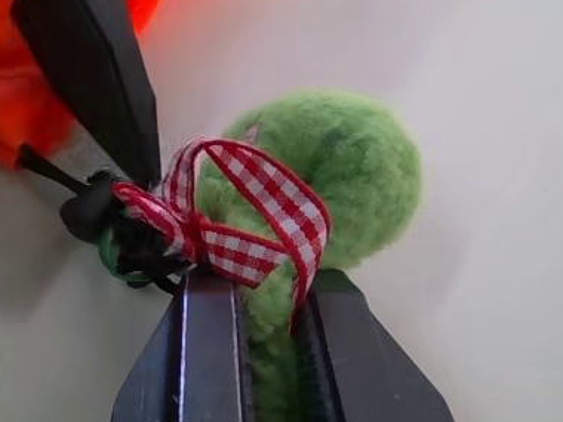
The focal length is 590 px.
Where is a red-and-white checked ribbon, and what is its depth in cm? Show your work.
Pixel: (242, 255)
Edges: (200, 263), (252, 147)
Size in the image = √((252 − 200)² + (263 − 147)²) = 127 px
True size ≈ 1.9 cm
Depth = focal length × true size / size in the image = 590 × 1.9 / 127 = 8.8 cm
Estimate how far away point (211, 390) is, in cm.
6.4
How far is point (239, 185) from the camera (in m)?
0.088
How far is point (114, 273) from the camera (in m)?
0.106
